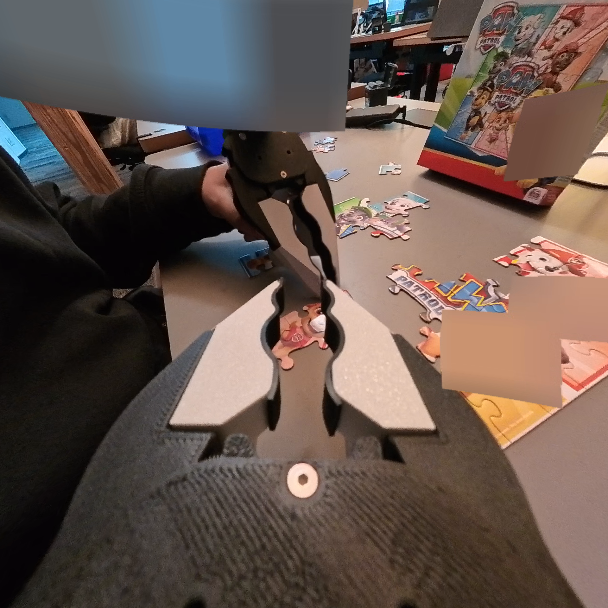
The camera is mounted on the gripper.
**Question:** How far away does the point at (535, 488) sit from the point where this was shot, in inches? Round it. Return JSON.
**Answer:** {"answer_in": 5}

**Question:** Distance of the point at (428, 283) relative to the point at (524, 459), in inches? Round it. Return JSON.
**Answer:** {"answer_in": 6}

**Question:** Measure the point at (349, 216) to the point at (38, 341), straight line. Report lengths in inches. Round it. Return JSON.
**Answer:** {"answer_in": 13}

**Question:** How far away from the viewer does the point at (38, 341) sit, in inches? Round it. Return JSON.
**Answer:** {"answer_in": 7}

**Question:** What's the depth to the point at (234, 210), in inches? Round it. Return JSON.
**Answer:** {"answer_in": 10}

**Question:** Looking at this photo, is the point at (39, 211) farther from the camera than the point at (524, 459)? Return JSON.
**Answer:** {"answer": true}

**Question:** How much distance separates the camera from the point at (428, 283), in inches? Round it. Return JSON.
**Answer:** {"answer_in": 10}

